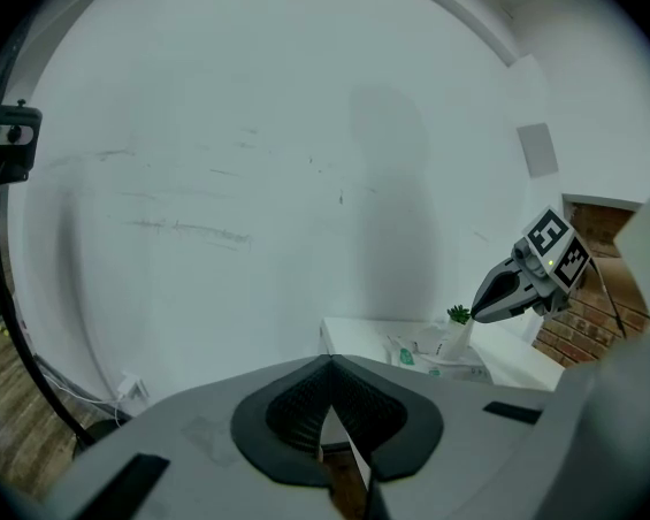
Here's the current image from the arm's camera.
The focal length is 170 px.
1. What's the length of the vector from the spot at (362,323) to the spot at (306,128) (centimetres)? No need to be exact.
42 centimetres
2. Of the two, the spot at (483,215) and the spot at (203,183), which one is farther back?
the spot at (483,215)
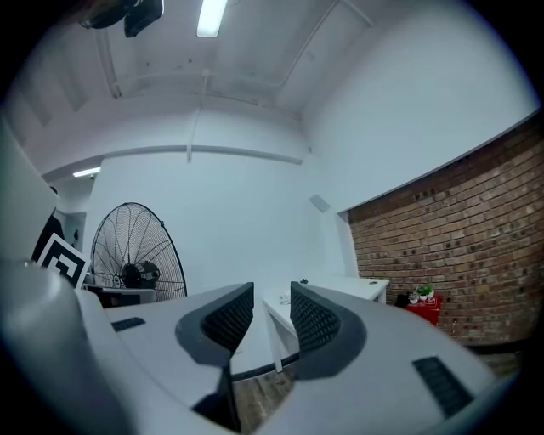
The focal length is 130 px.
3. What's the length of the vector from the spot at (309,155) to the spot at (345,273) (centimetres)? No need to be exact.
132 centimetres
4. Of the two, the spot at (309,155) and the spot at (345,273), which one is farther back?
the spot at (309,155)
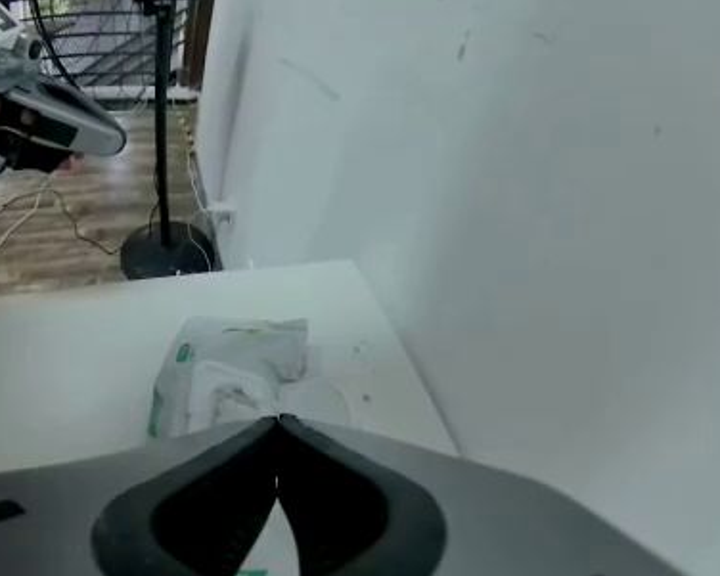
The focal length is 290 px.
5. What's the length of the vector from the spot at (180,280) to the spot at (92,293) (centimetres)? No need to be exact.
9 centimetres
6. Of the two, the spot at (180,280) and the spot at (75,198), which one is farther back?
the spot at (75,198)
